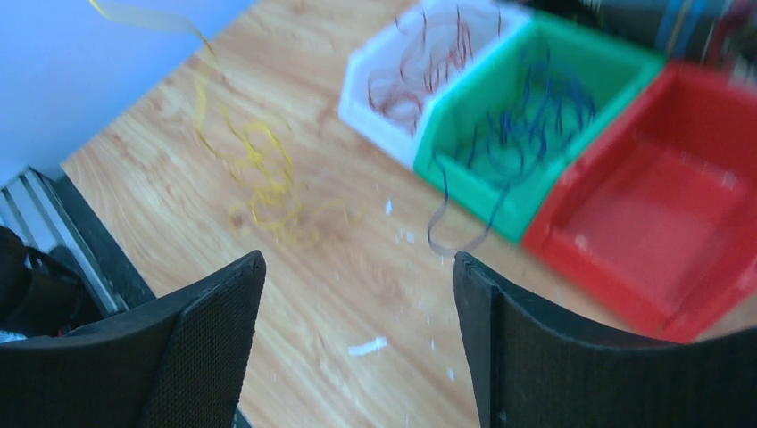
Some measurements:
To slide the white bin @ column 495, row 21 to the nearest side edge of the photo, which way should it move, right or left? Right
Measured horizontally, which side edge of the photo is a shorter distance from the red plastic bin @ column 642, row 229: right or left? Right
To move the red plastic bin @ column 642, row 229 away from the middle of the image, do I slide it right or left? Right
